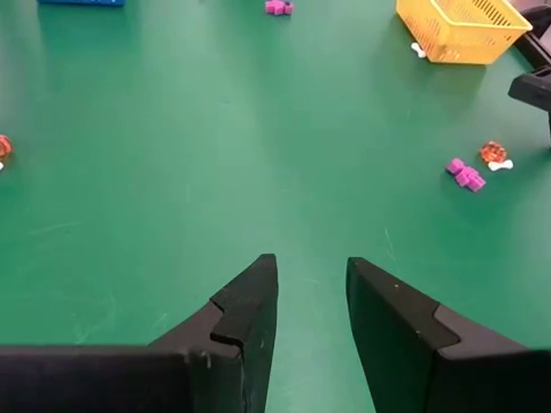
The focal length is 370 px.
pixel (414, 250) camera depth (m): 0.280
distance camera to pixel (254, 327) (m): 0.066
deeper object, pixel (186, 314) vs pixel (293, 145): pixel (293, 145)
